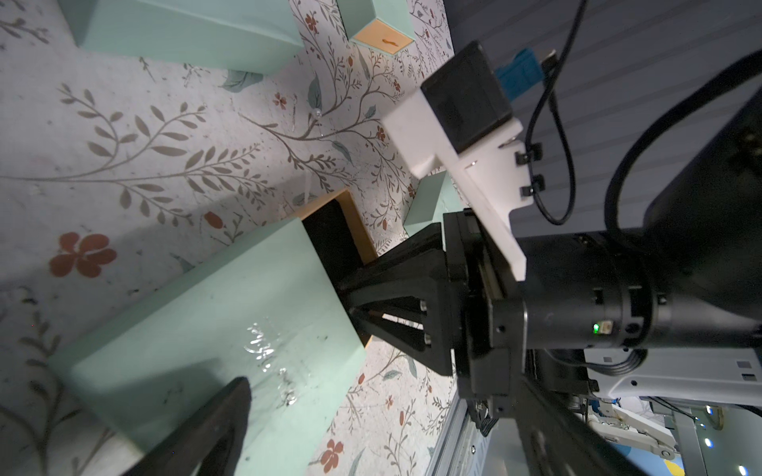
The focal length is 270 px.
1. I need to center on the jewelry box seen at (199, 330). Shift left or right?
left
